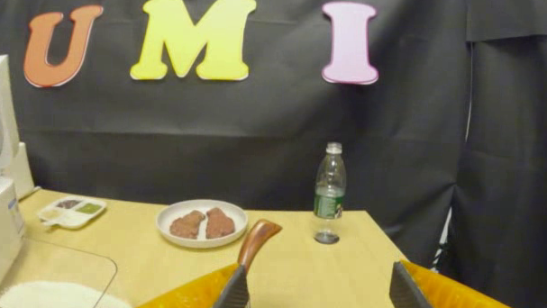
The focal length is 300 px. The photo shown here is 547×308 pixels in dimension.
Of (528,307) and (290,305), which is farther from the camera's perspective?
(528,307)

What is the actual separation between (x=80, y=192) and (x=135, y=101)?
0.369m

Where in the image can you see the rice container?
[50, 286]

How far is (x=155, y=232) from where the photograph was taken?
58.5cm

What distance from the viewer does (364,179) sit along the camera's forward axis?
875mm

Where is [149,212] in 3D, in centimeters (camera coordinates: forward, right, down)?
(68.3, -32.2, 16.8)

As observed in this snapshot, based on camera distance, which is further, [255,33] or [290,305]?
[255,33]

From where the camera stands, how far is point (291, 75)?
81.6cm

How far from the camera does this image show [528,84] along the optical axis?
1.870ft

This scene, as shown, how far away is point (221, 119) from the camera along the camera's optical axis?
824 mm

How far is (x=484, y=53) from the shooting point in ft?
2.403

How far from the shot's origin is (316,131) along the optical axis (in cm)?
84.2

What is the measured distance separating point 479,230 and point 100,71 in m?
1.318

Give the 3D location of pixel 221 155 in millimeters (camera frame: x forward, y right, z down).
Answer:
(837, -153, 5)

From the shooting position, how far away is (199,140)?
0.826 meters

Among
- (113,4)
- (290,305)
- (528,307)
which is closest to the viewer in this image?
(290,305)

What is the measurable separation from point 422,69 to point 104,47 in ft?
3.338

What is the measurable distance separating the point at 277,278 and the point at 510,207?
0.710 metres
